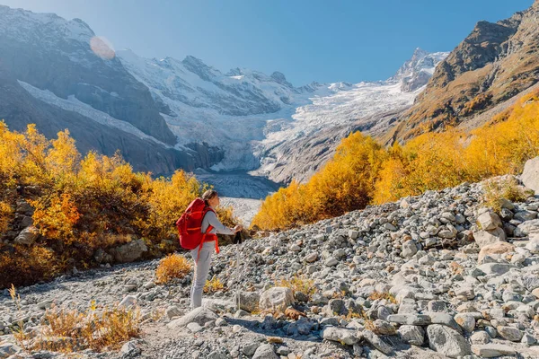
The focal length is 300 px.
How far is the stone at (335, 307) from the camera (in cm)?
466.4
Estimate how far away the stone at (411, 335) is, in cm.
365.4
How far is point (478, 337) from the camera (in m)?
3.480
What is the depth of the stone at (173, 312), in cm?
522.7
